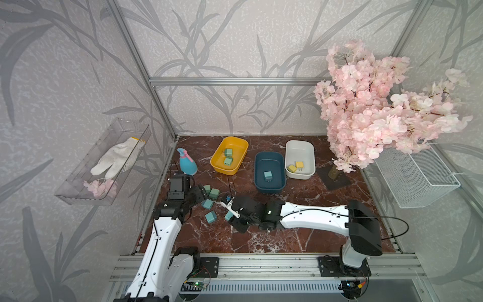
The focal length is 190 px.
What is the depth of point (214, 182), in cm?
100.9
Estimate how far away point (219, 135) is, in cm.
123.5
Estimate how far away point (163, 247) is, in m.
0.46
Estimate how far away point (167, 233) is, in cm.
47.9
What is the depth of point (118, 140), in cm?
77.6
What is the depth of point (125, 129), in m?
0.81
